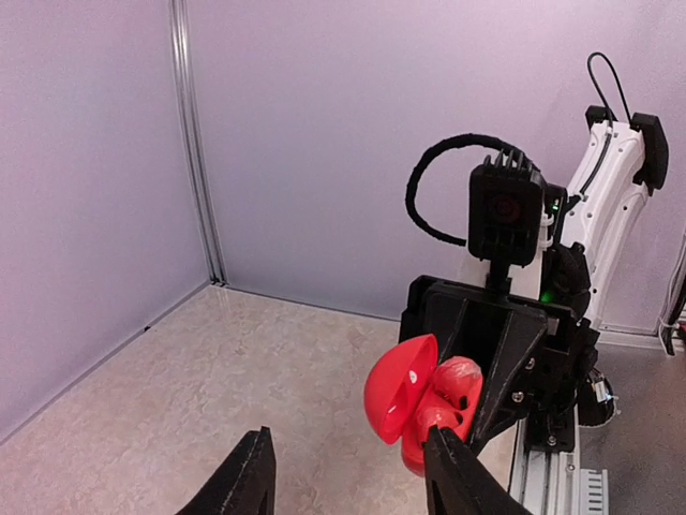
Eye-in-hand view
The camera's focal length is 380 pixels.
Now determine: point (69, 420) or point (515, 174), which is farther from the camera?
Answer:
point (69, 420)
Looking at this photo, is point (568, 45) farther from the camera than point (257, 355)? (Y/N)
Answer:
N
how far away is point (257, 355) from point (482, 26)
I need it in m. No need to be exact. Number only.
Answer:
0.66
Less than 0.4 metres between the lens and point (311, 367)? (Y/N)
Answer:
N
Is point (83, 268) set back farther from the camera than point (482, 26)? (Y/N)
Answer:
Y
Give the 3D distance separating point (83, 268) and point (515, 174). I need it in m. No need to be exact. Number only.
Answer:
0.72
